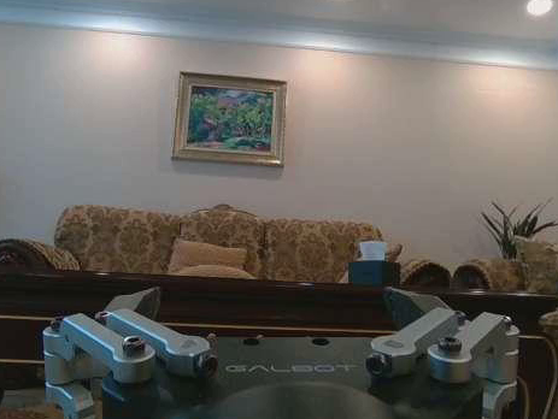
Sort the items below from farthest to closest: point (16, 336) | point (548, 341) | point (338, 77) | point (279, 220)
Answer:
1. point (338, 77)
2. point (279, 220)
3. point (548, 341)
4. point (16, 336)

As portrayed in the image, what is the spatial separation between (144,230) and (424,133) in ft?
7.239

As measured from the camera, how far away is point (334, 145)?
3.528 meters

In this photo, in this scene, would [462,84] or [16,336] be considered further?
[462,84]

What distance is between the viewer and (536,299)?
1181mm

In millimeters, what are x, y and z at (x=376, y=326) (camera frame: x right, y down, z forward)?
(225, 273, 1128)

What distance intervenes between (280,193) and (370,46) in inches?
55.21

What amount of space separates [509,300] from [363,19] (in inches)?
118.60

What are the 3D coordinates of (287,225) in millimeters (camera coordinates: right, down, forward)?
(50, 103, 3090)

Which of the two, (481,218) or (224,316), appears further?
(481,218)

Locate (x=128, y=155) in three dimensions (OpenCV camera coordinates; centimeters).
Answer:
(-106.7, -38.1, 327.9)

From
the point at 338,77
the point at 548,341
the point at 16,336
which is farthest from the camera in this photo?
the point at 338,77

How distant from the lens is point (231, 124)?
3435mm

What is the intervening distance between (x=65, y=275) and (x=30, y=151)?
8.452 feet

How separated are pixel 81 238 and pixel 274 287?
7.004 ft

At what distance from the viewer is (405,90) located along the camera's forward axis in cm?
369.4

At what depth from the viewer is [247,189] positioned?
3.373 metres

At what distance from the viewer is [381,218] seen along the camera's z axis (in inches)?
136.97

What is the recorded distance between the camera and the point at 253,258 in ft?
9.786

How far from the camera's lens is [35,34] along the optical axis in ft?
10.901

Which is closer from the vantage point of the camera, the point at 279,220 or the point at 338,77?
the point at 279,220

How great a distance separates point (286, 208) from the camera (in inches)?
133.46

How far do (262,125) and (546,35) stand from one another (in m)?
2.425
